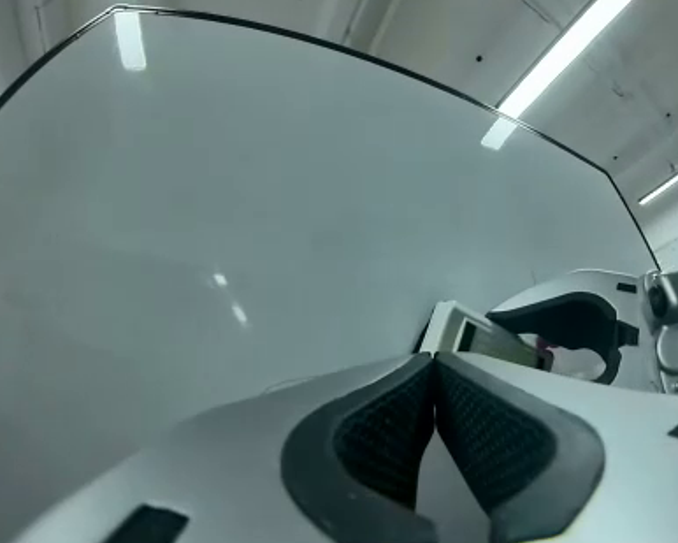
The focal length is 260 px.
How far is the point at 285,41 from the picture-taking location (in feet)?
1.070

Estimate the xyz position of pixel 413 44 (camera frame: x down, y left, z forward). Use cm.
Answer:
(-193.4, -51.1, 171.3)

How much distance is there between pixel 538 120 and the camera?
2.127m

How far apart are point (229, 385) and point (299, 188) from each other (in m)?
0.157

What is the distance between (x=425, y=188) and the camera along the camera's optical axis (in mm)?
262

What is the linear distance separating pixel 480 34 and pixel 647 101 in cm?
259.4

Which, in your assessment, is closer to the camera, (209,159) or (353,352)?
(353,352)

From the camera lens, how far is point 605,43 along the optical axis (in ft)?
3.670

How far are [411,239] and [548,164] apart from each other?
0.406m

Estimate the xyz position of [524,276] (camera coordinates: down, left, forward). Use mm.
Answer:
(12, -196, 240)

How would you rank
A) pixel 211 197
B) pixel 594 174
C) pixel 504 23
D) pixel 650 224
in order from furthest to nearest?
1. pixel 650 224
2. pixel 504 23
3. pixel 594 174
4. pixel 211 197

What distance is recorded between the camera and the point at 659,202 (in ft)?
7.434

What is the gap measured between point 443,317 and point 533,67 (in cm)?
201.4

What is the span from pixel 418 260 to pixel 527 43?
2.789 m

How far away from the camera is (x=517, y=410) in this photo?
60 mm

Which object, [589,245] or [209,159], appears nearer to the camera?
[209,159]

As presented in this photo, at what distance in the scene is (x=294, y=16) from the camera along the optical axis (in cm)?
155.2

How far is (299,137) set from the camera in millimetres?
252

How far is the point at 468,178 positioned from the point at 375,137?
128 mm

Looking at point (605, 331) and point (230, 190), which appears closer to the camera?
point (605, 331)

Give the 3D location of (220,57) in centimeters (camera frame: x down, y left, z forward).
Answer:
(-25.9, 17.2, 28.1)

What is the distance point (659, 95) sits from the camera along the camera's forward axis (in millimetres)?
1226

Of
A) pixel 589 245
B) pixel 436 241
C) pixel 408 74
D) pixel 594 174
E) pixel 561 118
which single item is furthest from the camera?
pixel 561 118
